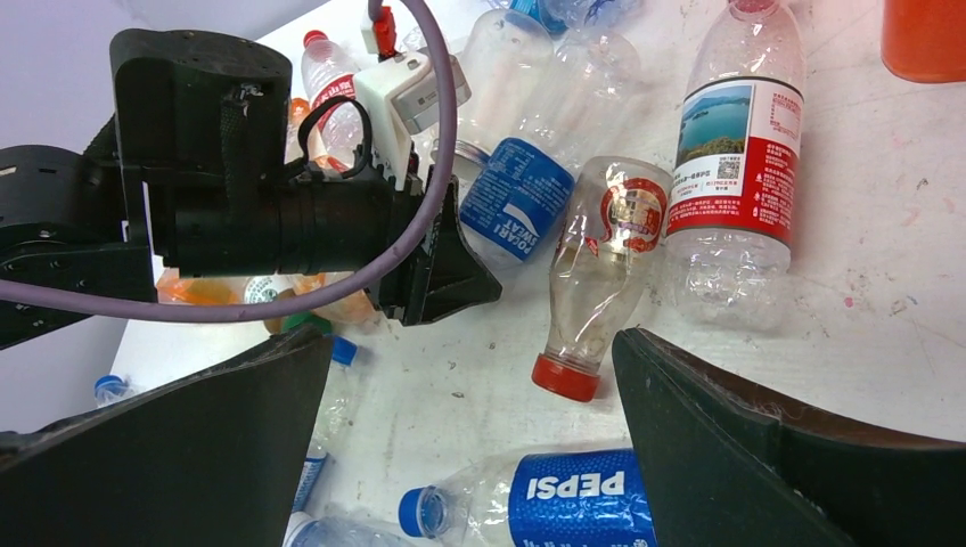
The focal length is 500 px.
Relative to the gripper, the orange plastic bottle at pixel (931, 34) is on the right.
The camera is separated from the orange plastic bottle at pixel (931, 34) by 10.1 inches.
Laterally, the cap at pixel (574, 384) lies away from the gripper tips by 2.3 inches right.
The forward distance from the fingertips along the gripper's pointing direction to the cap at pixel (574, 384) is 2.2 inches.
